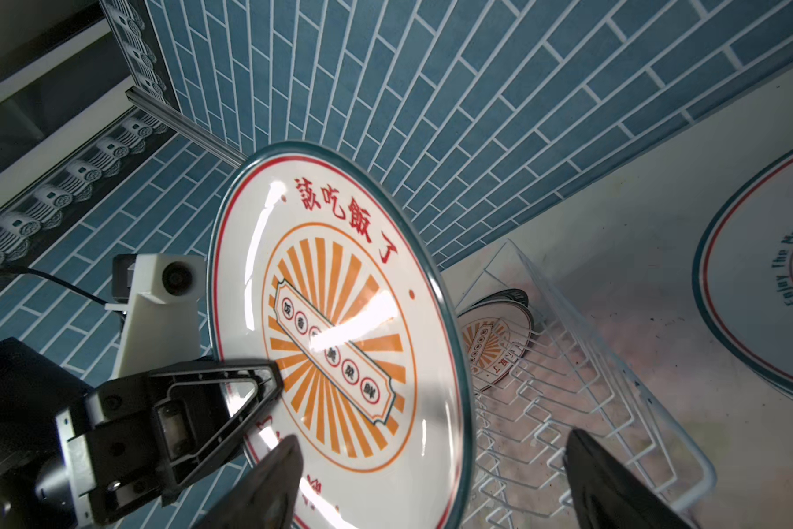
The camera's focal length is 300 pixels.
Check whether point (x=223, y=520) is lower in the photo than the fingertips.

Yes.

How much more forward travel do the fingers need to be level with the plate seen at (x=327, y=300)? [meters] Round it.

0.06 m.

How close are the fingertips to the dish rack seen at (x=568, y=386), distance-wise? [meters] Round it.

0.33 m.

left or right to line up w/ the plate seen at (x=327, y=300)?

Left.

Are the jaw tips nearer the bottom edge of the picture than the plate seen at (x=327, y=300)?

Yes.

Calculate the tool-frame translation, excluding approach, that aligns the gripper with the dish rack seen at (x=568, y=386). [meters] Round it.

Right by 0.17 m and down by 0.19 m.

